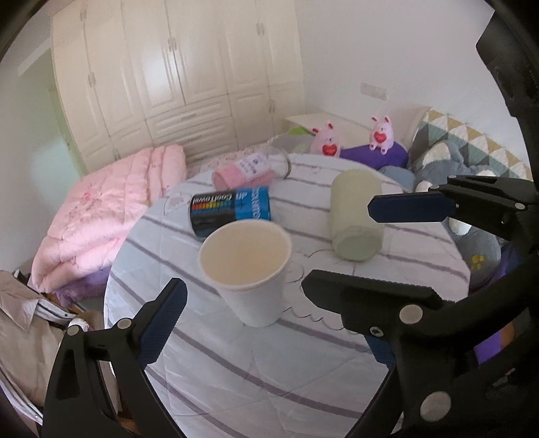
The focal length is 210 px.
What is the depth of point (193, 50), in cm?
123.6
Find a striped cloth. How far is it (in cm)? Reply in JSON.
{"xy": [302, 376], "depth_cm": 14.9}
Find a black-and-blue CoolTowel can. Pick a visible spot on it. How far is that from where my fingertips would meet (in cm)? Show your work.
Where the fingertips would meet: at (264, 276), depth ≈ 13.1 cm
Black-and-blue CoolTowel can: at (210, 210), depth ≈ 26.4 cm
Ahead = object depth - fingertip depth = 26.4 - 13.1 = 13.3 cm
Right of the fingertips ≈ -7.0 cm
Down from the fingertips ≈ -4.9 cm
Total distance = √(ahead² + right² + down²) = √(13.3² + (-7.0)² + (-4.9)²) = 15.8 cm
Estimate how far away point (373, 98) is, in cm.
106.1
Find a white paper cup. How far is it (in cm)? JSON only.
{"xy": [244, 259], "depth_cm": 16.5}
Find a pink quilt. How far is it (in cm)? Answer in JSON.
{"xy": [88, 230], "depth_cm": 62.9}
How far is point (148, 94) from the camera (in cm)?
133.6
